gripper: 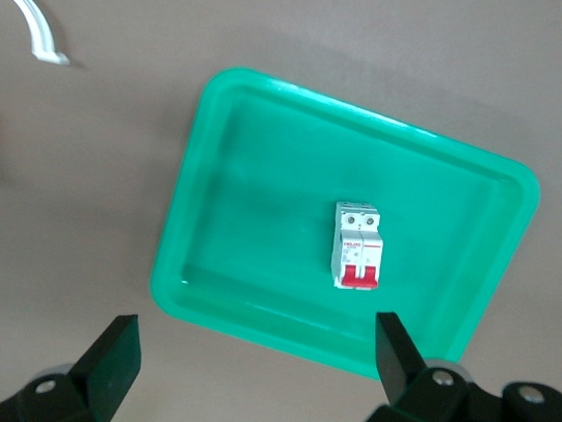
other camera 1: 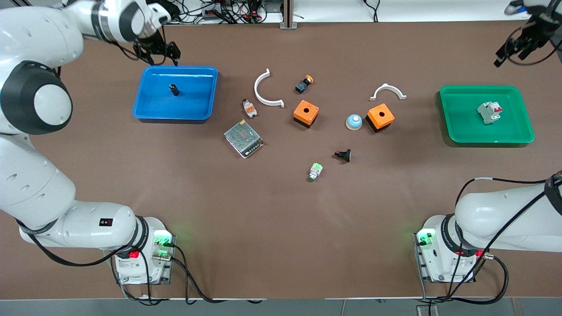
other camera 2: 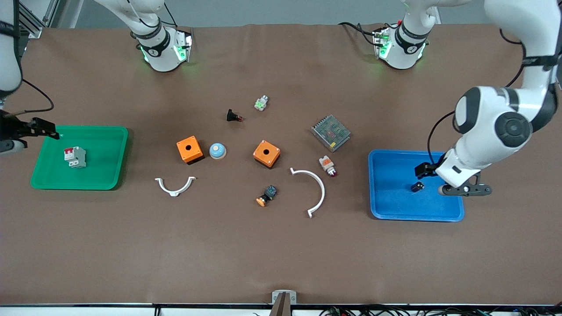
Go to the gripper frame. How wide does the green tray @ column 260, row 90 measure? 33 centimeters
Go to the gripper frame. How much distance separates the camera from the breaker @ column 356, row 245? 36 centimeters
